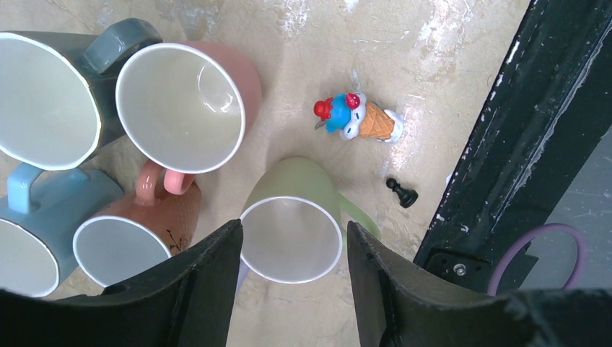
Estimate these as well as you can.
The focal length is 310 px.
With the camera turned upside down around its lens axis, which side of the pink mug seen at 188,92 would the green mug seen at 294,242 be on, right or left? Answer: Left.
With y measured downward from the top of the image, whose center has the lower y number, the green mug seen at 294,242 or the pink mug seen at 188,92? Answer: The pink mug.
If a person has spotted the pink mug seen at 188,92, is looking leftward in the picture the right advice for finding the green mug seen at 294,242? Answer: No.
